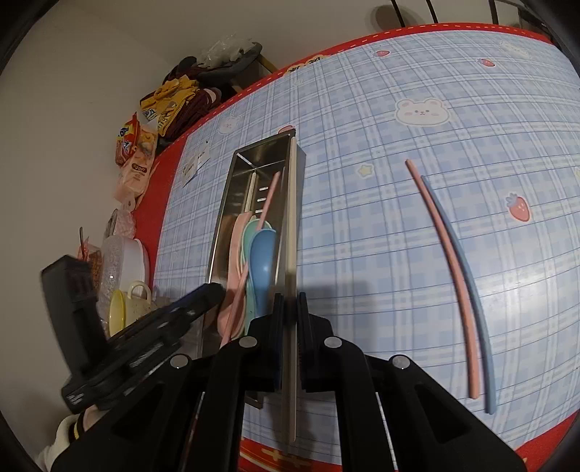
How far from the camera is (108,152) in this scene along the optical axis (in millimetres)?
578

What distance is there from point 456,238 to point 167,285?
1.374 ft

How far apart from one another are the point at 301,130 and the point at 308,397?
1.044 ft

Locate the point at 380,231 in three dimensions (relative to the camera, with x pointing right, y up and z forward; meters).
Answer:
(0.082, 0.009, 0.188)

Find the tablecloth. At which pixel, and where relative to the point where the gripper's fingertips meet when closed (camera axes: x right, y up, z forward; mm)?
(362, 217), offset (68, 59, 72)

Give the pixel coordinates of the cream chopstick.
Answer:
[291, 225]

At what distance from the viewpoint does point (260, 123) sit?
1.115ft

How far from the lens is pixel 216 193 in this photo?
341 millimetres

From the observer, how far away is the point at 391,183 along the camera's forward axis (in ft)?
0.635

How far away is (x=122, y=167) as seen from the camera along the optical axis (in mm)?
575

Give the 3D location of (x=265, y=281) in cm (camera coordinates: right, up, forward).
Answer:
(-2.2, -3.8, 21.0)

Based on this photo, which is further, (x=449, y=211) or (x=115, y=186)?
(x=115, y=186)

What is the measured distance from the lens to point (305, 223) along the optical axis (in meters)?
0.234

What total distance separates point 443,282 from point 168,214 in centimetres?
48.3

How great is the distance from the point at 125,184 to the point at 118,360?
0.645 metres

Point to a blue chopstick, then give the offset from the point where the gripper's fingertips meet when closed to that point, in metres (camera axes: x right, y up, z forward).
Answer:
(467, 275), offset (0.142, 0.009, 0.005)

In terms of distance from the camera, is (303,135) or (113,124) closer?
(303,135)

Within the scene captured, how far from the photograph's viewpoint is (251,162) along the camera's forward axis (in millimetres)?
292

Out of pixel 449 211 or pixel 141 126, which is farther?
pixel 141 126

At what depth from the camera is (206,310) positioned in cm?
17.3
